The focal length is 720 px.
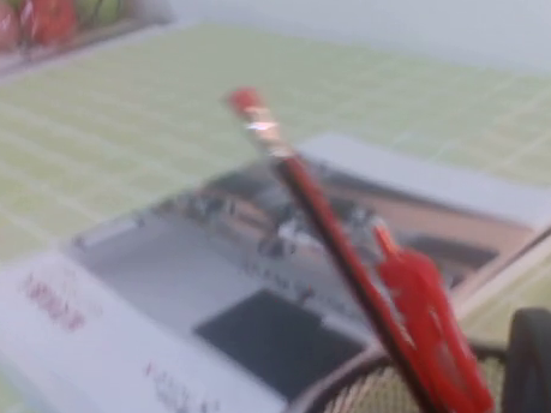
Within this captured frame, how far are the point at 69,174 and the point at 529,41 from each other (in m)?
0.46

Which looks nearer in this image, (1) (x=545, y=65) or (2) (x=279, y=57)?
(1) (x=545, y=65)

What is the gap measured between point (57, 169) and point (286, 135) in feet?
0.66

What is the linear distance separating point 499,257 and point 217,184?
206 mm

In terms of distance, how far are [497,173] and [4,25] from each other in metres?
0.81

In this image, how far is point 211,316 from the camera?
1.192 ft

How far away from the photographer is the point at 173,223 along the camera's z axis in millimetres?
459

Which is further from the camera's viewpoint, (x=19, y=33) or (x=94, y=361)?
(x=19, y=33)

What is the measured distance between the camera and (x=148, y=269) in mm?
412

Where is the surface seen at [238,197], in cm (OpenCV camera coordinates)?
(-2.5, -0.6, 48.4)

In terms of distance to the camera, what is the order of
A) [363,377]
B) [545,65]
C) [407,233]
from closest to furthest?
1. [363,377]
2. [407,233]
3. [545,65]

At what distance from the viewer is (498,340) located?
36.4cm

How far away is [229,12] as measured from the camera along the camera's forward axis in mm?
1049

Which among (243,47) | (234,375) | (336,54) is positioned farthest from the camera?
(243,47)

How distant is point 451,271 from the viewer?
37.3cm

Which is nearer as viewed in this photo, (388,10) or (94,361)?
(94,361)

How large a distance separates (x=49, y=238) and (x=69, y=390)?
0.696ft

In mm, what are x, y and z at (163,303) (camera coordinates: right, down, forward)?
(-58, 50, 379)

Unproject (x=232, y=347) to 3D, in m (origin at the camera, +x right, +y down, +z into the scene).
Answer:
(-0.020, 0.066, 0.338)

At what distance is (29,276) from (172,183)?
18.5 centimetres

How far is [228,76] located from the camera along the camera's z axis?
2.724 ft

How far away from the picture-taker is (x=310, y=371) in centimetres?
31.6

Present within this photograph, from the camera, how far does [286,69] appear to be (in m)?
0.83
